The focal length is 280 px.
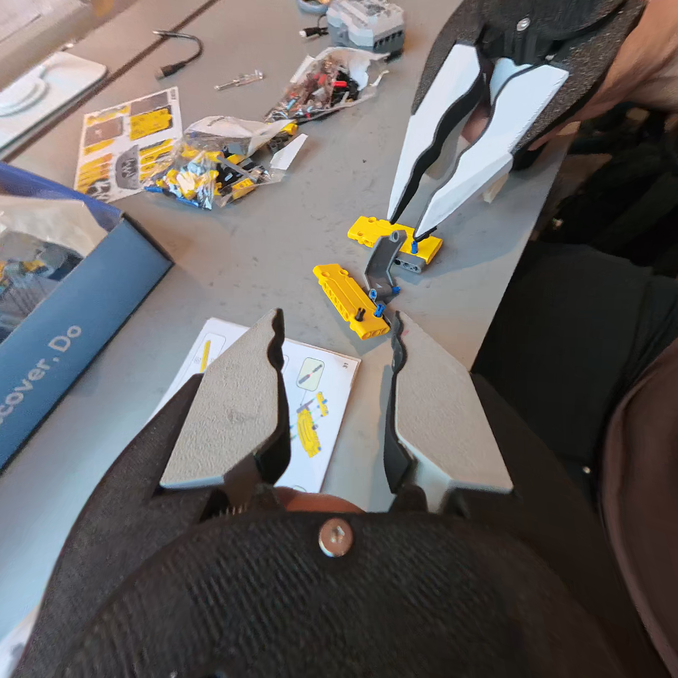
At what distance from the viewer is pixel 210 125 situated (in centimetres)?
28.5

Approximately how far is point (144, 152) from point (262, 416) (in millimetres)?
398

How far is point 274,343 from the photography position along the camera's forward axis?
106mm

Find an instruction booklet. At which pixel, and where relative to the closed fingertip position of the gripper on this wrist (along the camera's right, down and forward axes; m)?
(322, 403), offset (-0.010, 0.058, 0.038)

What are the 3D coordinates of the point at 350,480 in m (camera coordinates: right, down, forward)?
(0.007, 0.085, 0.171)

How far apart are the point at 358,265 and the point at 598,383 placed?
0.242m

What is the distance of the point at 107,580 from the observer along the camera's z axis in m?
0.048

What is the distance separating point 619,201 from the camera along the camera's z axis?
0.598m

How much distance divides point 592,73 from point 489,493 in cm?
19.9

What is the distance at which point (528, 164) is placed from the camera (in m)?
0.242

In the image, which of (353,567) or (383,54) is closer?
(353,567)

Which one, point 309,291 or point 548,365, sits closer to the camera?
point 309,291

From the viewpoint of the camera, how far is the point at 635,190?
572mm

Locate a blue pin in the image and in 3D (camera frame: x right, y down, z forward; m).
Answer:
(414, 247), at (0.055, -0.067, 0.207)

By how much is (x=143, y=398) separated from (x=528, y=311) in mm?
358

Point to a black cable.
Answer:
(170,69)

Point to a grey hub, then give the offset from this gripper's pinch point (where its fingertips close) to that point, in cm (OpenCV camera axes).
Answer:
[367,25], offset (3.1, -32.7, 15.9)

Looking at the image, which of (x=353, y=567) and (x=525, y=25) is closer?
(x=353, y=567)

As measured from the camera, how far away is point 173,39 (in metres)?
0.435

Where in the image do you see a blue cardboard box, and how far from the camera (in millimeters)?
(73, 330), 202 millimeters

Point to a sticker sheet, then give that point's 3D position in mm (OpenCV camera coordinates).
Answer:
(128, 143), at (-251, -234, 340)

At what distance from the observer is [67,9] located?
13.10 inches

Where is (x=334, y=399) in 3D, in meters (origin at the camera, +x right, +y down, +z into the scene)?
(-0.003, 0.040, 0.190)
